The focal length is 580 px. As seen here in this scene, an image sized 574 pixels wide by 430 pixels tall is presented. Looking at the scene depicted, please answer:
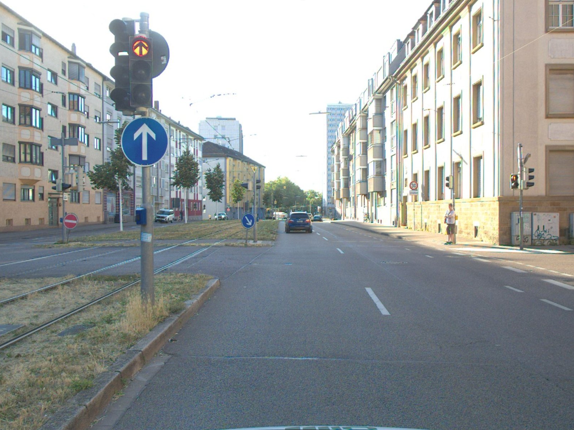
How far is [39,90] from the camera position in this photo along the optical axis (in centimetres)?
4676

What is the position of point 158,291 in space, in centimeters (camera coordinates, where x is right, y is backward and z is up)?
(-218, -990, -124)

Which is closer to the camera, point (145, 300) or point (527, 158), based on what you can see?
point (145, 300)

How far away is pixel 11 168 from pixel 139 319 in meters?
41.8

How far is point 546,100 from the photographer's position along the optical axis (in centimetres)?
2495

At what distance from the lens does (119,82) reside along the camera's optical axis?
23.6 feet

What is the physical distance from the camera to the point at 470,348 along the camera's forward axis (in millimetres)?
6507

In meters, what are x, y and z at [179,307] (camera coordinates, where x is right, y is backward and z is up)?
(-1.44, -7.82, -1.18)

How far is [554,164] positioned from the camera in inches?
991

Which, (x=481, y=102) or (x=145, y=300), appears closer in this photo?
(x=145, y=300)

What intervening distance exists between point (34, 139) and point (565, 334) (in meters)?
45.6

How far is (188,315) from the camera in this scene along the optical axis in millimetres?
8000

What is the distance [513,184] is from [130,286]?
17223 millimetres

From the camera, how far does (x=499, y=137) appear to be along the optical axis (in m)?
25.1

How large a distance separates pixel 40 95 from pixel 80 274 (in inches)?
1511

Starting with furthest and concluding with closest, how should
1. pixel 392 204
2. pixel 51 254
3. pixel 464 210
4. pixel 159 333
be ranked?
pixel 392 204 → pixel 464 210 → pixel 51 254 → pixel 159 333

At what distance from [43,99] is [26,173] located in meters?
7.46

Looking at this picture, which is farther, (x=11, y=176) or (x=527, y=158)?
(x=11, y=176)

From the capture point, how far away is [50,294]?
10.4 m

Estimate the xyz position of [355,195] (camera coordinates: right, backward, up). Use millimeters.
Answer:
(8760, -73551, 2367)

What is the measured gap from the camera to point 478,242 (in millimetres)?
26133

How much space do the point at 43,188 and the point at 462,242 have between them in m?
36.8

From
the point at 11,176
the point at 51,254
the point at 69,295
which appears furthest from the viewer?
the point at 11,176
